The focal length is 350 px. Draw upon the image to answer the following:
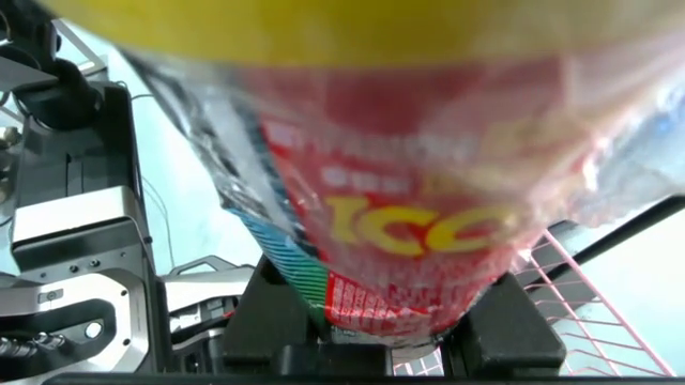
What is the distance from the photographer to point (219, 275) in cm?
90.2

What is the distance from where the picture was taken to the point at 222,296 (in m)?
0.872

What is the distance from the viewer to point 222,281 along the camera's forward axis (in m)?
0.886
